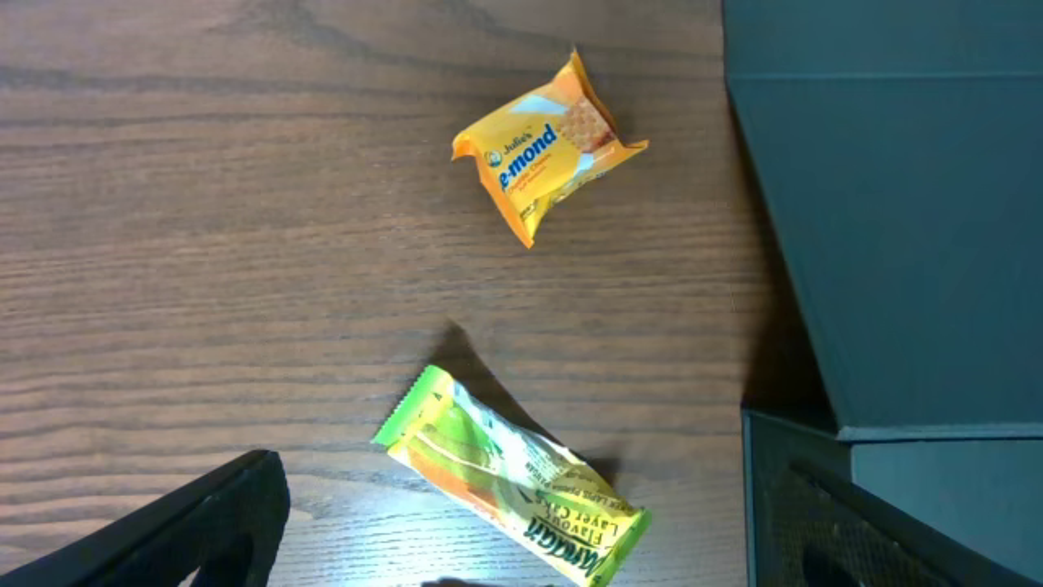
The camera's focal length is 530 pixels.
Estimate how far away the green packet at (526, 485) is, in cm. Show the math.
Real size ≈ 11.6 cm
Opposite edges: (403, 400), (626, 554)
Size in the image = √((626 − 403)² + (554 − 400)²) = 271 px
Depth = focal length × real size / size in the image = 530 × 11.6 / 271 = 22.7 cm
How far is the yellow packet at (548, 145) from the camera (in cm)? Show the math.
Real size ≈ 6.4 cm
Opposite edges: (490, 193), (600, 103)
Size in the image = √((600 − 490)² + (193 − 103)²) = 142 px
Depth = focal length × real size / size in the image = 530 × 6.4 / 142 = 23.9 cm
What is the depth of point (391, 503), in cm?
25.1
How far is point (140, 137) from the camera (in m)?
0.261
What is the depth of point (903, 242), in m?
0.213
